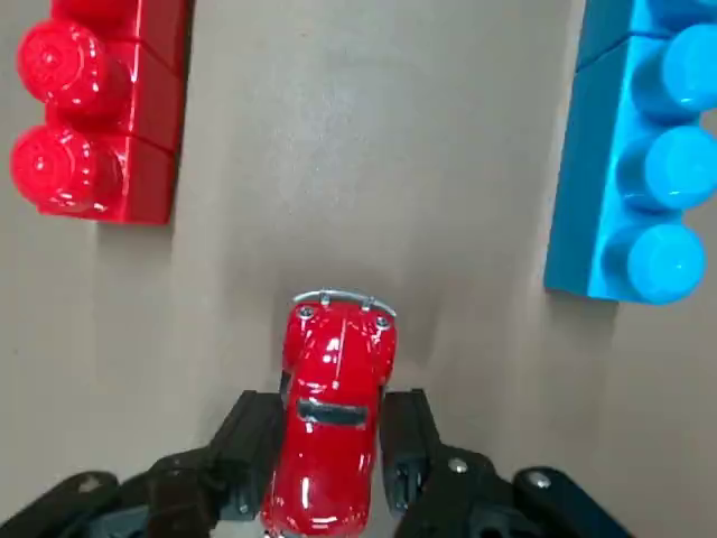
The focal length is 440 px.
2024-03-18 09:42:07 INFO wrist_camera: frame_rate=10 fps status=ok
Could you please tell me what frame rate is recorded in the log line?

The recorded frame rate is 10 fps.

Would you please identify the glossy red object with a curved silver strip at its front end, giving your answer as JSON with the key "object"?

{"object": "toy car"}

Tell me how far into the scene the toy car near x=326, y=476 sits, measured from the camera.

12.9 centimeters

What's the distance between point x=495, y=437 and the toy car near x=326, y=476?

10.2 centimeters

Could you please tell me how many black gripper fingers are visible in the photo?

There are two black gripper fingers visible.

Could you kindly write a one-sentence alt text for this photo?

A robot gripper holds a small red toy car above a plain grey surface, with red and blue toy bricks on either side.

How far away from the viewer does point x=6, y=224 sit?

18.3 centimeters

